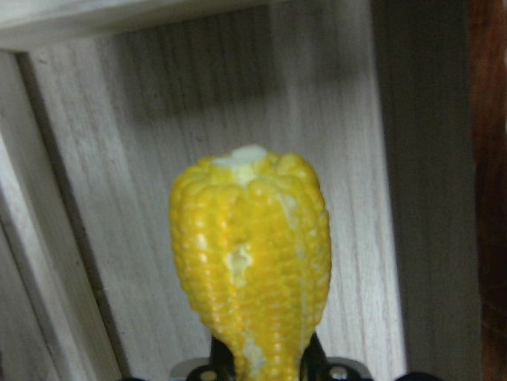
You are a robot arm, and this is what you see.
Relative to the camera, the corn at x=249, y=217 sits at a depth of 0.109 m.
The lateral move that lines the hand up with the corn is 0.007 m to the left.
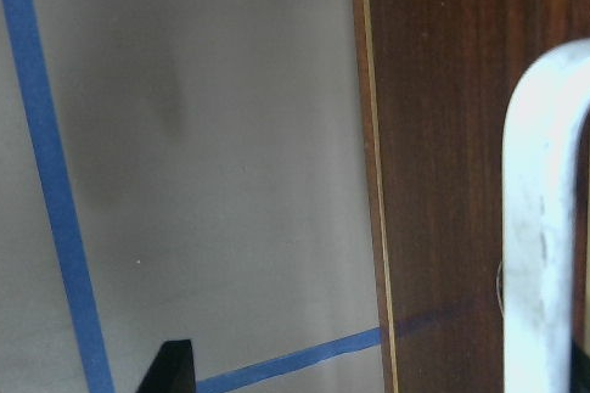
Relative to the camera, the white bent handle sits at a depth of 0.103 m.
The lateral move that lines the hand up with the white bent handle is 0.031 m to the right.
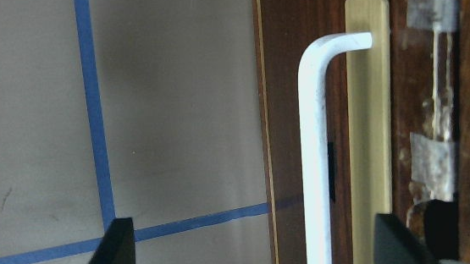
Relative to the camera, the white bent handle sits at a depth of 0.169 m.
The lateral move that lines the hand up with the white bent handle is 0.033 m to the right.
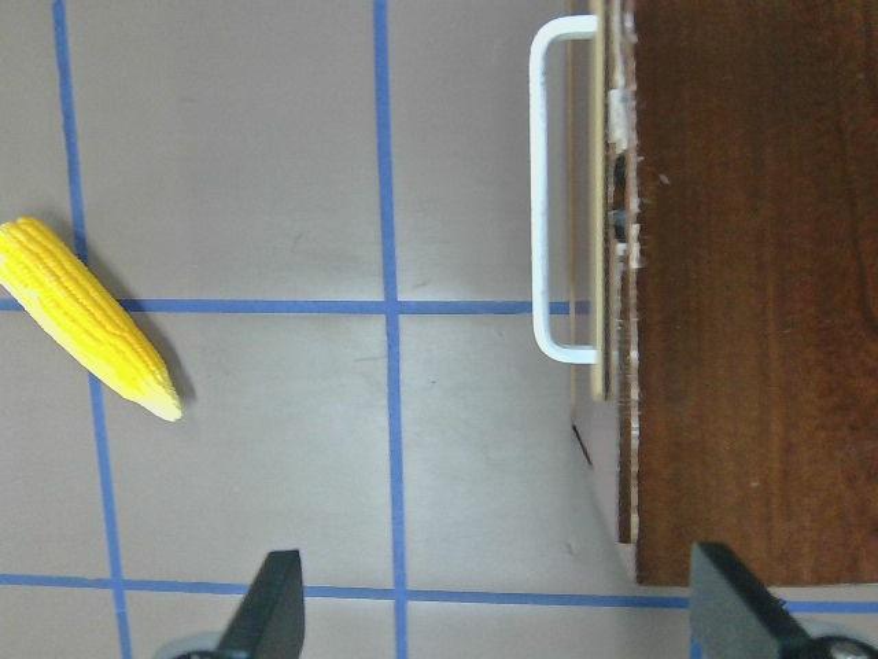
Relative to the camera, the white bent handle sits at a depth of 0.299 m.
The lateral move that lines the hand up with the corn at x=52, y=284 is 0.296 m to the left.
